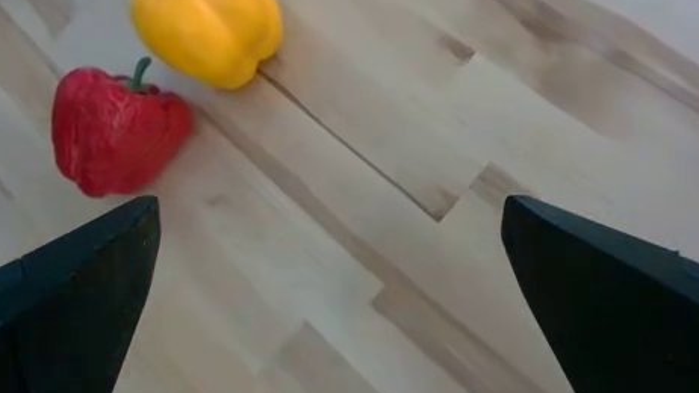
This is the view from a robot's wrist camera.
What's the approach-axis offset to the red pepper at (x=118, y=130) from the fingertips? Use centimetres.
15.3 cm

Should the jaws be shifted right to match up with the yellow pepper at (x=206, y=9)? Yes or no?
no

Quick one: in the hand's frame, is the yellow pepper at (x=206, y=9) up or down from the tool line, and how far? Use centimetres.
3.1 cm up

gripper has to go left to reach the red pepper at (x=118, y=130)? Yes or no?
yes

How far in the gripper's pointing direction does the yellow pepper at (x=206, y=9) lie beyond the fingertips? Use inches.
6.5 in

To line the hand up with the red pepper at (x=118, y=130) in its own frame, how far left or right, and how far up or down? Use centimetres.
10.6 cm left, 3.0 cm down

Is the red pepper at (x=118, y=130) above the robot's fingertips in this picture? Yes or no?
yes

